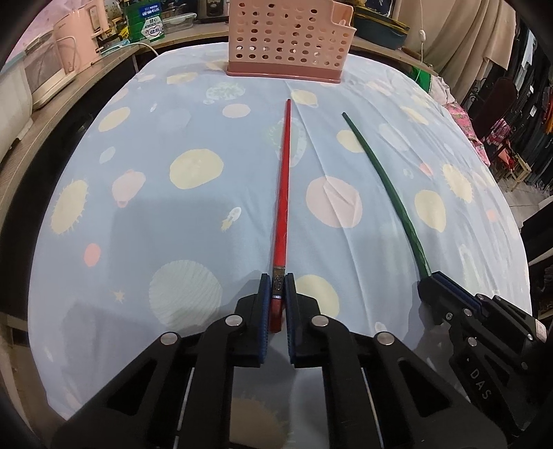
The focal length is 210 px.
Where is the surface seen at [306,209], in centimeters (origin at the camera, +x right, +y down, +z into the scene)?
(2.1, -1.1, 15.3)

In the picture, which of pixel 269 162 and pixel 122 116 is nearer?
pixel 269 162

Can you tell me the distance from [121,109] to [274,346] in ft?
1.081

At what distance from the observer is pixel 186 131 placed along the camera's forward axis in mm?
183

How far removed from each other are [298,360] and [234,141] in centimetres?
17.6

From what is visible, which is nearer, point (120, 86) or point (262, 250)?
point (262, 250)

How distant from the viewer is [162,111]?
0.652ft

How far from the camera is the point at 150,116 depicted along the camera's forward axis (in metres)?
0.195

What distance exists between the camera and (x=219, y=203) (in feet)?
0.486

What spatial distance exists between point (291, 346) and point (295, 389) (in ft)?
0.183

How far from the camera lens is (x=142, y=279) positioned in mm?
116

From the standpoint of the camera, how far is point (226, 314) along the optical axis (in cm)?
11.4

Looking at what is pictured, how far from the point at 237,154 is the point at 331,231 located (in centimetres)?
10.0

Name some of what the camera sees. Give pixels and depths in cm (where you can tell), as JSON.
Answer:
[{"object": "red chopstick", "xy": [283, 193], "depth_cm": 15.5}, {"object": "pink perforated utensil basket", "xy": [288, 37]}, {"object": "green box", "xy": [145, 24]}, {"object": "blue patterned tablecloth", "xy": [138, 214], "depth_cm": 13.7}]

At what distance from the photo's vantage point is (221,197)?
151mm

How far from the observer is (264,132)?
0.189 meters

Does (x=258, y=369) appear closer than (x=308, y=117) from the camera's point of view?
Yes

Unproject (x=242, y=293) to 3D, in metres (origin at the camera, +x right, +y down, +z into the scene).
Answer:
(-0.020, 0.042, 0.121)
